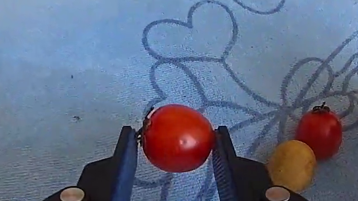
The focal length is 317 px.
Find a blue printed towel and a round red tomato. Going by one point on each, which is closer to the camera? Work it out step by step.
Blue printed towel: pixel (21, 40), depth ≈ 22.8 cm
Round red tomato: pixel (178, 137), depth ≈ 11.3 cm
Compare the depths: 11.3 < 22.8
Answer: round red tomato
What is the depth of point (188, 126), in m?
0.115
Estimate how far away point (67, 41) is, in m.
0.228
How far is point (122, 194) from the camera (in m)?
0.085
